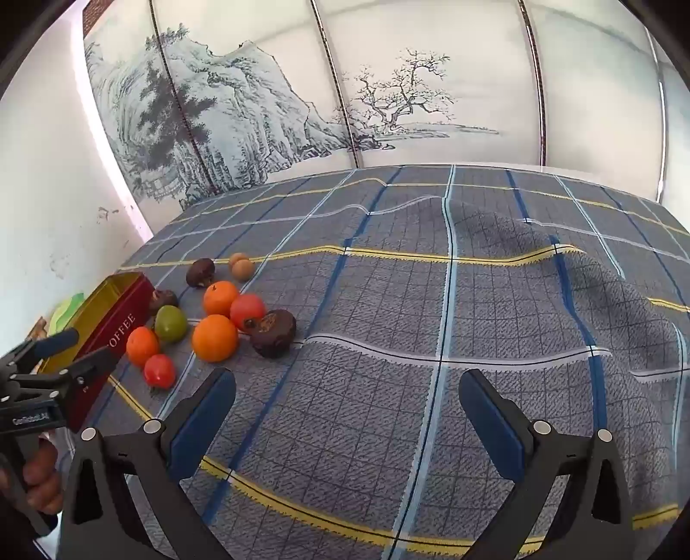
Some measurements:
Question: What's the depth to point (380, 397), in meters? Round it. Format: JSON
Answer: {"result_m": 0.15}

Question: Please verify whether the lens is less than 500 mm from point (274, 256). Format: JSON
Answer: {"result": true}

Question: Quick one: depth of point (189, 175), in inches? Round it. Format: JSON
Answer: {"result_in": 30}

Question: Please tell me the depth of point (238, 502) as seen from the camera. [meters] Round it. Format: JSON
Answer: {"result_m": 0.11}

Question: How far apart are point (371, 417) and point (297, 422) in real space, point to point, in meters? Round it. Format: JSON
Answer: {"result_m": 0.04}

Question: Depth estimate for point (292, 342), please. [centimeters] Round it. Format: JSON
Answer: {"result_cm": 20}

